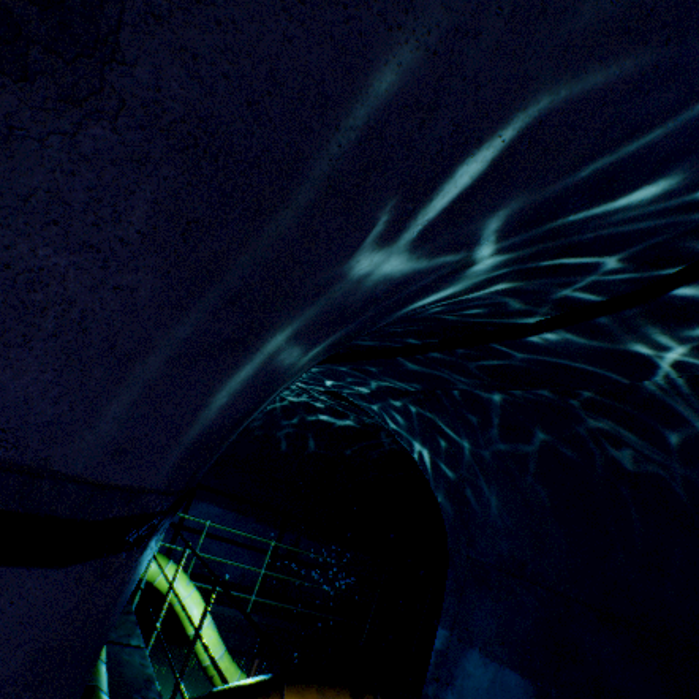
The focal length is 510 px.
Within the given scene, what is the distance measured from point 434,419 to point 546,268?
4.17 metres

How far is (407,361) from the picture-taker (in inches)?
187

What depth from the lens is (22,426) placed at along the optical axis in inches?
37.3

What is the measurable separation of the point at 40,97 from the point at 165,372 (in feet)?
2.01

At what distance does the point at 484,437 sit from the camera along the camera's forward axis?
18.8ft

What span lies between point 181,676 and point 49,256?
16.3 feet

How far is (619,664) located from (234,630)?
6070mm

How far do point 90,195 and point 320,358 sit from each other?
128 centimetres

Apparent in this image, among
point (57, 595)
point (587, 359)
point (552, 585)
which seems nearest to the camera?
point (57, 595)

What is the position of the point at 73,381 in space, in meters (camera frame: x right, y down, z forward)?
(-0.57, 0.07, 0.99)

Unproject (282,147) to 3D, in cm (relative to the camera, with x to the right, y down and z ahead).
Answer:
(-13, -38, 99)

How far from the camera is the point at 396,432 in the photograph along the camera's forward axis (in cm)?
723

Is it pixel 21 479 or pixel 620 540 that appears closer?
pixel 21 479

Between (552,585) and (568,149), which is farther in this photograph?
(552,585)

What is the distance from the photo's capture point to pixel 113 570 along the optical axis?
4.59ft

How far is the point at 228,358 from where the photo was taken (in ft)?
4.29

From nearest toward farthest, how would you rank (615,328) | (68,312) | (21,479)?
(68,312)
(21,479)
(615,328)

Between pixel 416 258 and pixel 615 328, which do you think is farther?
pixel 615 328

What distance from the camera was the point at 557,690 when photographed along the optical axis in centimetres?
494

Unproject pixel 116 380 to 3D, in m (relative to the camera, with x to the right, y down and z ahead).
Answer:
(-0.52, 0.07, 1.07)

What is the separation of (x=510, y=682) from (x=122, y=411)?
5850 millimetres

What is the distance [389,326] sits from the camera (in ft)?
12.0

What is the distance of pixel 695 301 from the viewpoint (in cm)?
242
